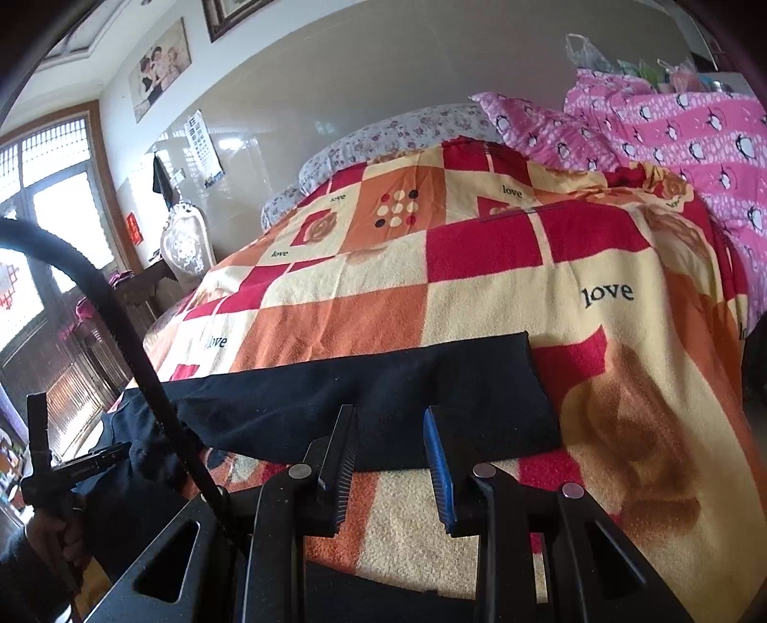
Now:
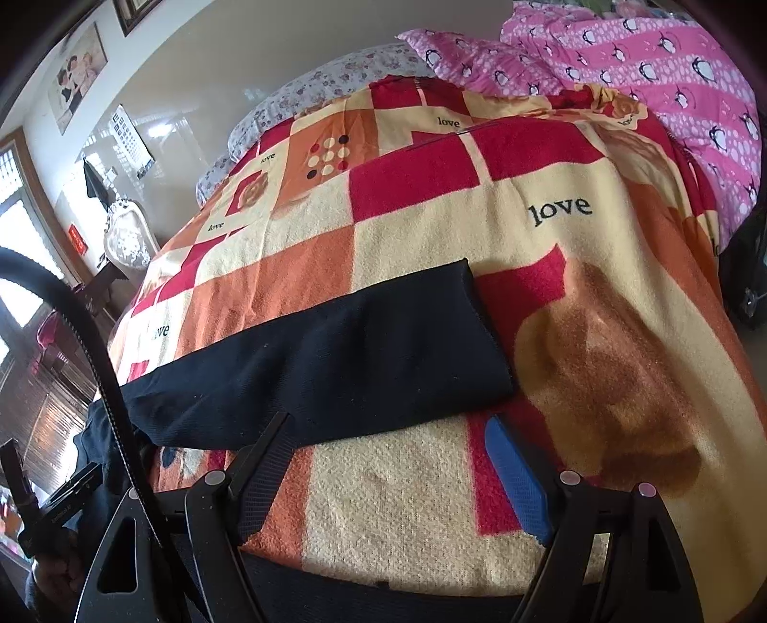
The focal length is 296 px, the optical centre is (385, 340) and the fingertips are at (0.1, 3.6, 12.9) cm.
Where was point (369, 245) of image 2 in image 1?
[441, 305]
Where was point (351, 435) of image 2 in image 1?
[416, 467]
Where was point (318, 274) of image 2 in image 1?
[390, 324]
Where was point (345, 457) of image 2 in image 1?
[410, 485]
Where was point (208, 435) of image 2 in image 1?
[271, 448]
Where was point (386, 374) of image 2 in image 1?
[454, 421]
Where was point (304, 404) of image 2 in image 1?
[376, 435]
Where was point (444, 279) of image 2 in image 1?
[509, 346]
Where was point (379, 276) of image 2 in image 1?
[448, 336]
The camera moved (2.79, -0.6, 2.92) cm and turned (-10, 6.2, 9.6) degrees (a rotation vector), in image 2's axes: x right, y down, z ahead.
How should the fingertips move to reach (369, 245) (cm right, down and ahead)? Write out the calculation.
In image 1: (441, 305)
Lens distortion: small
Corrected for the turn = (441, 305) rotated by (10, -6.2, -9.6) degrees = (399, 245)
Parallax in x = 399 - 369 = 30 px
Pixels from centre = 399 - 385 = 14 px
Depth = (focal length * move right - pixels from centre * move ahead) / parallax = (296 * 2.79 - 14 * 2.92) / 30 = (825.84 - 40.88) / 30 = 784.96 / 30 = 26.2 cm
Right of the camera: about -1.5 cm
Down from the camera: about -8.8 cm
Offset = (right, down, depth) - fingertips = (-1.5, -8.8, 26.2) - (0.1, 3.6, 12.9) = (-1.6, -12.4, 13.3) cm
Would the fingertips close on that exact spot? no
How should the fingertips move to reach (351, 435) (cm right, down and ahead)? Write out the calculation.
In image 1: (416, 467)
Lens distortion: too large to triangulate
Depth: about 14.5 cm
Right of the camera: about -1.7 cm
Down from the camera: about 4.8 cm
Offset = (right, down, depth) - fingertips = (-1.7, 4.8, 14.5) - (0.1, 3.6, 12.9) = (-1.8, 1.2, 1.6) cm
Would the fingertips close on that exact spot? maybe
